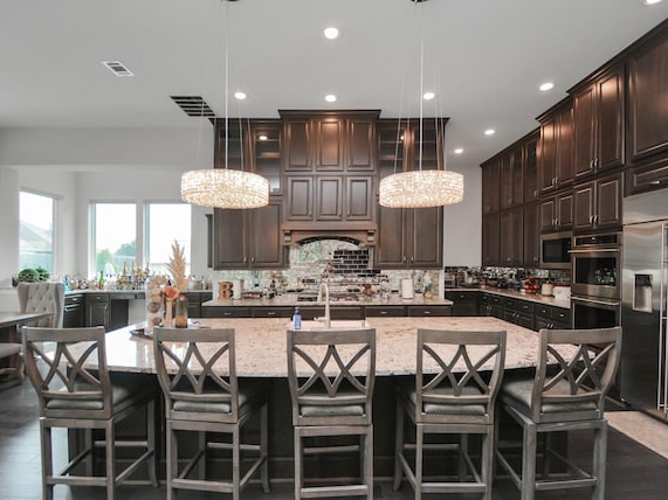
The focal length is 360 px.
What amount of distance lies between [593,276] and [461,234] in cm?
316

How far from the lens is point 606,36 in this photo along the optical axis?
9.95ft

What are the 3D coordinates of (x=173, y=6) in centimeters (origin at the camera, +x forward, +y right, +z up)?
(257, -117, 177)

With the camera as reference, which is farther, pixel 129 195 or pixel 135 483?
pixel 129 195

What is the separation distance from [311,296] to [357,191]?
60.6 inches

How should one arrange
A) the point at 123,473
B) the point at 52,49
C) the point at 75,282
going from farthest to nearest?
the point at 75,282, the point at 52,49, the point at 123,473

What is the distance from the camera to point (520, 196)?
5534 mm

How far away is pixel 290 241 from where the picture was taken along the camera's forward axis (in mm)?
4782

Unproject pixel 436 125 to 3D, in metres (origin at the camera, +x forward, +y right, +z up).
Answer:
(4.71, 1.33, 1.61)

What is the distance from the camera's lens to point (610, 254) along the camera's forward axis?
3434mm

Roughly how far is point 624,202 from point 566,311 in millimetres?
1292

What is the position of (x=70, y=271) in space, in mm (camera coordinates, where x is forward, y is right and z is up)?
(6567, -4954, -405)

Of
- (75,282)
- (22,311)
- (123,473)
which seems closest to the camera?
(123,473)

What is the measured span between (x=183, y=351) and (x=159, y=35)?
101 inches

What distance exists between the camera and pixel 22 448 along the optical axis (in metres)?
2.55

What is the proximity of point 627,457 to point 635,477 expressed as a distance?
0.83 feet

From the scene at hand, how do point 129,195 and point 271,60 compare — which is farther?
point 129,195

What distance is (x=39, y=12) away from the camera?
8.54 ft

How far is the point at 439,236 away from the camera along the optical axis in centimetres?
486

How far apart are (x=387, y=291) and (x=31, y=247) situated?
6.00 m

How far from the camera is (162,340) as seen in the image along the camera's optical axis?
1750 mm

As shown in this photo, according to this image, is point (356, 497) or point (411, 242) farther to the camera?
point (411, 242)

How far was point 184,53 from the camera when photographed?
10.4 ft
